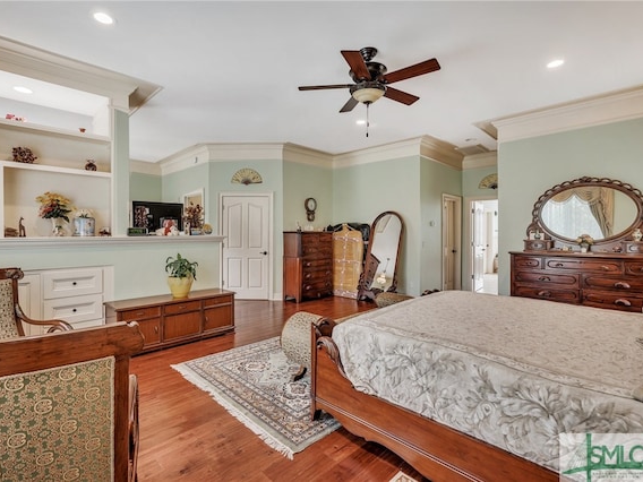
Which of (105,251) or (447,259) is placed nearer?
(105,251)

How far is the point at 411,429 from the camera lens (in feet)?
5.31

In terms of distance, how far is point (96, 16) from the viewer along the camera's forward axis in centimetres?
236

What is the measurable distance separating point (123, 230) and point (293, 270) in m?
3.02

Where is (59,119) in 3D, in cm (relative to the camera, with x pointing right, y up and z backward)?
(-334, 155, -395)

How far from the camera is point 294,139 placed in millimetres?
5673

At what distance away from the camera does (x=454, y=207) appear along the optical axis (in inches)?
268

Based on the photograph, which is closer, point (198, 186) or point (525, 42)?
point (525, 42)

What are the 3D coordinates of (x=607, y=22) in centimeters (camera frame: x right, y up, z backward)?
(221, 170, -252)

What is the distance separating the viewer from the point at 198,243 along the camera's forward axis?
405cm

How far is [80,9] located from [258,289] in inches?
182

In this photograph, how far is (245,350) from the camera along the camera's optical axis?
11.2ft

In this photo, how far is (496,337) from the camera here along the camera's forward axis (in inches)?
67.4

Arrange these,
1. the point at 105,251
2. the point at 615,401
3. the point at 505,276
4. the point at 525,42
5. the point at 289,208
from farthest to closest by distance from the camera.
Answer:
1. the point at 289,208
2. the point at 505,276
3. the point at 105,251
4. the point at 525,42
5. the point at 615,401

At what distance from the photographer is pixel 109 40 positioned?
8.72 ft

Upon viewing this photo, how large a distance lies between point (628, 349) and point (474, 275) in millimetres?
5676

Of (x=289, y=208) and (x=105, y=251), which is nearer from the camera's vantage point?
(x=105, y=251)

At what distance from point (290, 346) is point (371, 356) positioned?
3.54ft

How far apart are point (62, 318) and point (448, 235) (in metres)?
6.36

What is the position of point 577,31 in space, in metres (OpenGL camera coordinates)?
(2.07, 1.70, -2.63)

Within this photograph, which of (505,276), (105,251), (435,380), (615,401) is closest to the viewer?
(615,401)

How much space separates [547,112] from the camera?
420cm

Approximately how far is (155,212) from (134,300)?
1137 millimetres
